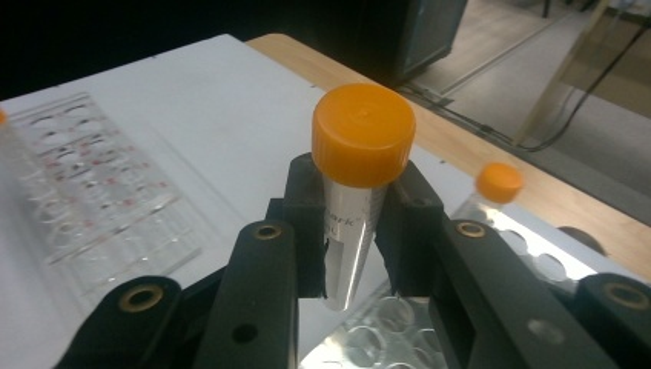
Q: If a spotlight sweeping sideways lit the orange-capped tube at pixel <363, 119> first and then the orange cap at pixel <501, 182>, which way was it moving, left or right?
A: Right
Q: Dragging the mouse pointer from the orange cap at pixel <501, 182> to the orange-capped tube at pixel <363, 119> in this image, which way would it move, left or right?
A: Left
